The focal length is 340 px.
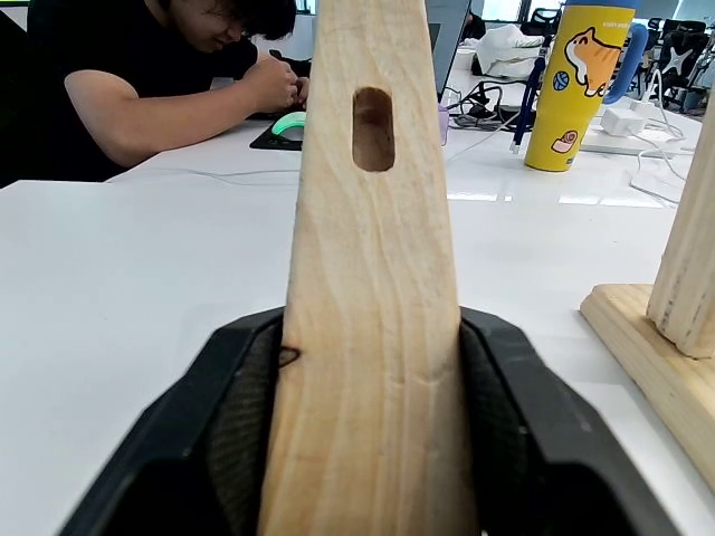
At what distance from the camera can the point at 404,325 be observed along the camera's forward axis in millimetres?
75

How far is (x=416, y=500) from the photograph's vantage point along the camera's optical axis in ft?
0.217

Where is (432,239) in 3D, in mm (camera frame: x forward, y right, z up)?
(84, 17, 13)

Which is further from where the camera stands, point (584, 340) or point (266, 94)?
point (266, 94)

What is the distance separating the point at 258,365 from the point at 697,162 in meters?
0.221

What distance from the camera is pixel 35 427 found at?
16.9cm

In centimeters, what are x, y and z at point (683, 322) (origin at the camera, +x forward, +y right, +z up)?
(18.1, 17.1, -1.6)

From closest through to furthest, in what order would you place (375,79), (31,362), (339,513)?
(339,513)
(375,79)
(31,362)

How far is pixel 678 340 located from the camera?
18.6 centimetres

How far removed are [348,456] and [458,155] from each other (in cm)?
57.8

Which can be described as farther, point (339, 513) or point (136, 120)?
point (136, 120)

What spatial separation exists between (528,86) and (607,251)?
1.028 ft

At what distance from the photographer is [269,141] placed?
1.958 ft

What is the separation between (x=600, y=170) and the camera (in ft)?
1.692

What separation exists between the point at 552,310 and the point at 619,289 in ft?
0.143

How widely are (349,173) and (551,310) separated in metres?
0.224

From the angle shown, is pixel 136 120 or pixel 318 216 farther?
pixel 136 120

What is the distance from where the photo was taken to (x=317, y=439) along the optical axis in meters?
0.069

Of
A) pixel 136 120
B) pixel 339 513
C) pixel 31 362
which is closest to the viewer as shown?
pixel 339 513

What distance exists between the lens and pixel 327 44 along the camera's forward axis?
10.0 cm

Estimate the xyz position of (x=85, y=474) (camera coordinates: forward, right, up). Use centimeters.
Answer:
(15.3, -12.7, -8.3)

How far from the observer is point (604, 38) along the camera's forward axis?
406mm
